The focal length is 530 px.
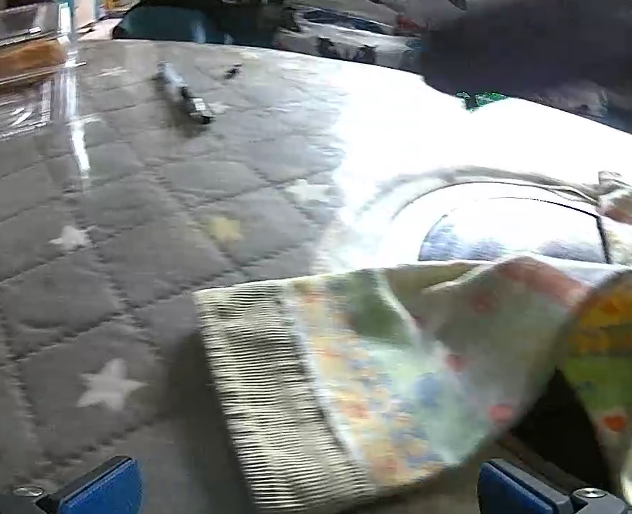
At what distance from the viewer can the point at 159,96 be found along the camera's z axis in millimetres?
403

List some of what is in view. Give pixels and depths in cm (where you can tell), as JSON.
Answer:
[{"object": "pen", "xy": [183, 96], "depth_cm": 38.5}, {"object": "clear plastic box", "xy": [3, 71]}]

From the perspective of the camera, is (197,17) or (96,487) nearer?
(96,487)

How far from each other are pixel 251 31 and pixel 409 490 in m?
1.444

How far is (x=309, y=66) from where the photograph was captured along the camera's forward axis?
0.499 metres

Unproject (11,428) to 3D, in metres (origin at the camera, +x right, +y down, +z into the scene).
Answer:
(-0.109, 0.057, 0.157)

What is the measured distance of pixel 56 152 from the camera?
1.037 feet

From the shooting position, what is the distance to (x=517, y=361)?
0.574 ft

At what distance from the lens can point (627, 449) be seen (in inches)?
6.28

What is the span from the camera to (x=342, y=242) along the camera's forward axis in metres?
0.266

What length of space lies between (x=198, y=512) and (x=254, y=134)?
267 mm

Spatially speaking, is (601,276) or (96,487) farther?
(601,276)

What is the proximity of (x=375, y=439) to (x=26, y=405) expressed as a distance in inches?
5.00

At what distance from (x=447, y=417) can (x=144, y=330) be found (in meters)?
0.121

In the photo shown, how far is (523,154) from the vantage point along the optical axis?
1.296 ft

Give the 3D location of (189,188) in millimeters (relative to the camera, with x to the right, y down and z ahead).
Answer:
(-70, -39, 290)

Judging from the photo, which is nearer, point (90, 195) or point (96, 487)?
point (96, 487)

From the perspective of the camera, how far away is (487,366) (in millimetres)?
185
